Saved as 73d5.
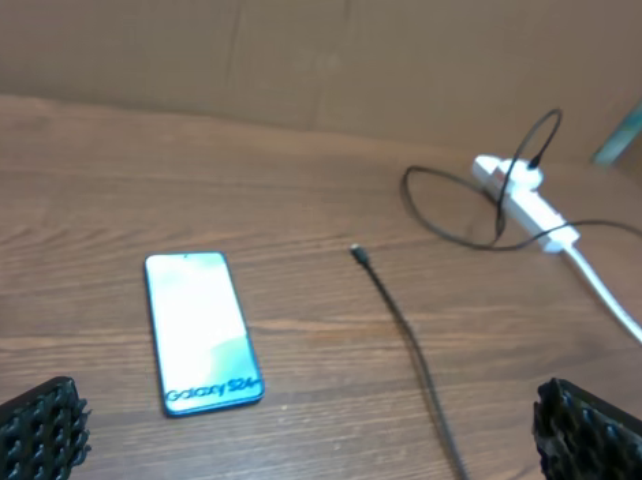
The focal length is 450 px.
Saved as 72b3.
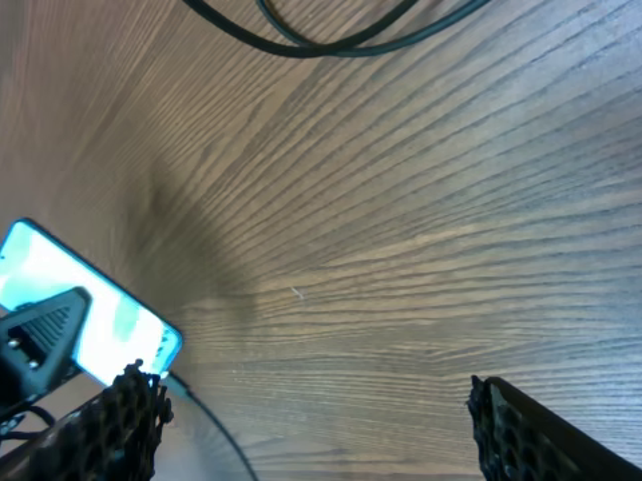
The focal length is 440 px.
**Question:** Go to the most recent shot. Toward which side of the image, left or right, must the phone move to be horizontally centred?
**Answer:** Right

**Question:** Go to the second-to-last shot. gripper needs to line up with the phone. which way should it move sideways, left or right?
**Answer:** Left

